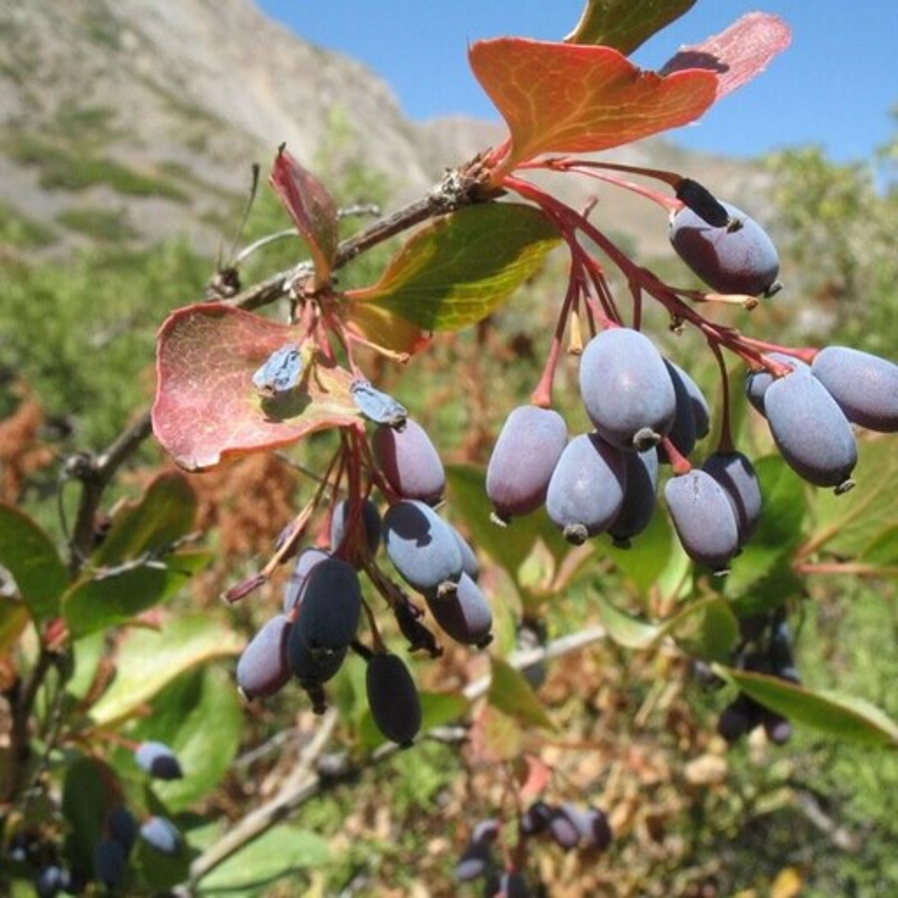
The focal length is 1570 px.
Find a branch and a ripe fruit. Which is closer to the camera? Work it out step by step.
Branch: at (342, 767), depth ≈ 20.5 cm
Ripe fruit: at (627, 388), depth ≈ 12.3 cm
Depths: 12.3 < 20.5
Closer to the camera: ripe fruit
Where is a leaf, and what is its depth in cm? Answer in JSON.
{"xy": [581, 97], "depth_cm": 12.3}
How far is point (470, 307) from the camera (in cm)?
14.5
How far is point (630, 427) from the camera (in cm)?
12.3
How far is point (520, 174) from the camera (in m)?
0.139
